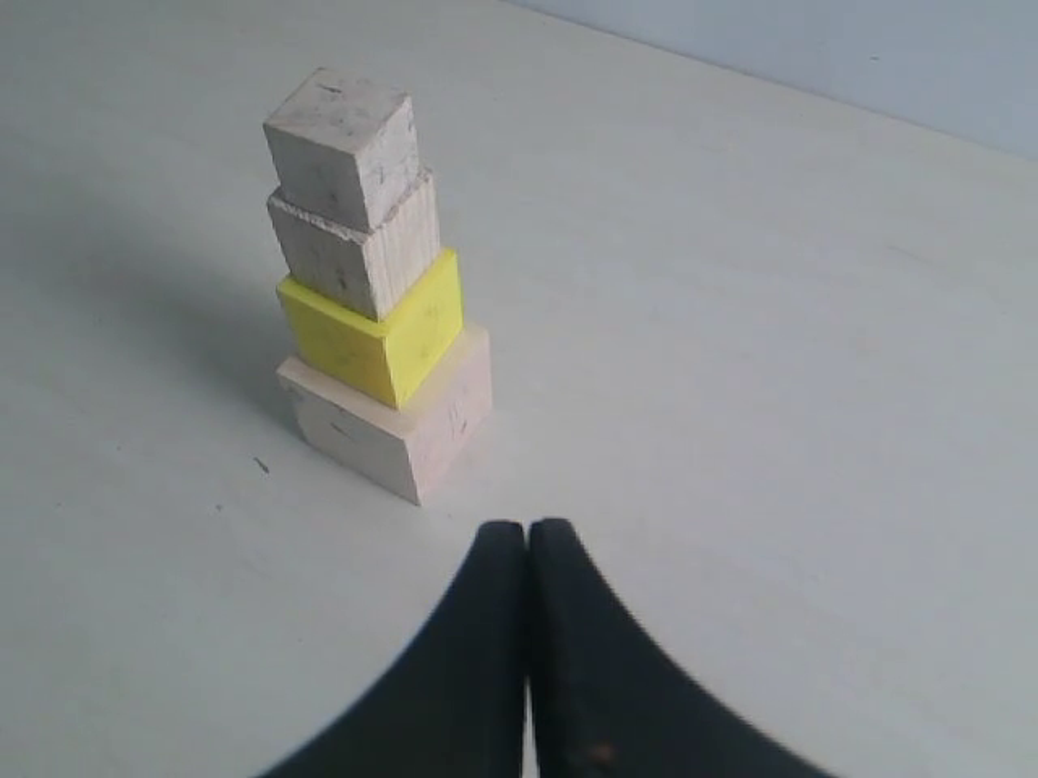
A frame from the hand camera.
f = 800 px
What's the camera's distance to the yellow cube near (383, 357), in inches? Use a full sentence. Seen from the camera, the yellow cube near (383, 357) lies at a depth of 14.1 inches.
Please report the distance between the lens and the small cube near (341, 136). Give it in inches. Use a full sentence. The estimated depth of the small cube near (341, 136) from the camera is 11.4 inches.
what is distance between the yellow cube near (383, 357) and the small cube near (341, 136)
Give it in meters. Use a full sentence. The 3D distance between the yellow cube near (383, 357) and the small cube near (341, 136) comes to 0.106 meters.
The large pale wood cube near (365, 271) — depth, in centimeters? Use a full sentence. In this image, the depth of the large pale wood cube near (365, 271) is roughly 32.3 centimeters.
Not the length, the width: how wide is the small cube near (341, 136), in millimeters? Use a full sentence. The width of the small cube near (341, 136) is 59 millimeters.
